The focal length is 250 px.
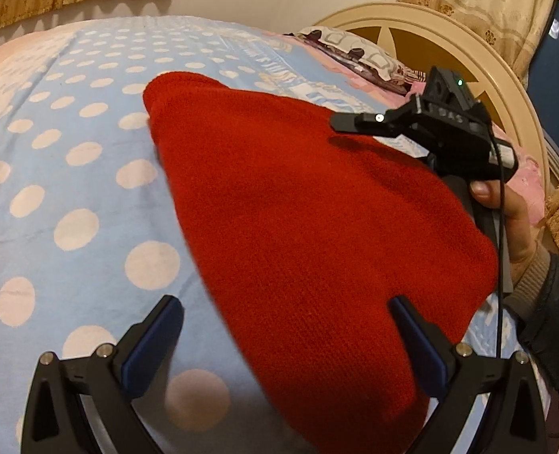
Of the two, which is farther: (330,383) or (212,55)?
(212,55)

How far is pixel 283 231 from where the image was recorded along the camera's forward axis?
0.11m

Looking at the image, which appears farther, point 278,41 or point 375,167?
point 278,41

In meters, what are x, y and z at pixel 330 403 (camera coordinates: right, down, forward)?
(0.019, 0.068, 0.075)

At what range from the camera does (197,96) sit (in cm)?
14.7

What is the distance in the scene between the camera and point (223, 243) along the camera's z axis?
0.352ft

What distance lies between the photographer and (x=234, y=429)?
0.07m

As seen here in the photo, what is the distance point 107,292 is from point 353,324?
0.11 metres

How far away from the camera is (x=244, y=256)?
0.10m

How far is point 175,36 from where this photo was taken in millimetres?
379

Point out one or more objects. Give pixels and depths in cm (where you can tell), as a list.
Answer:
- red knit garment (301, 219)
- round cream headboard (469, 48)
- patterned pillow (362, 55): 70.8 cm

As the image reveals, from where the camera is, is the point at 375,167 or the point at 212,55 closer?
the point at 375,167

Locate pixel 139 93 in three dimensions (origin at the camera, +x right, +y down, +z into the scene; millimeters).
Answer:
(-143, -137, 195)

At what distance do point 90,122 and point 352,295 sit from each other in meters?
0.23

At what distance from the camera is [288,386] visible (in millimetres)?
82

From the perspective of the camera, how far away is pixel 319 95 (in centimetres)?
35.6

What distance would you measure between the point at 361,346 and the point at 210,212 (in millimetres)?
89

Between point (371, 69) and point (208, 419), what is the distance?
0.95 meters
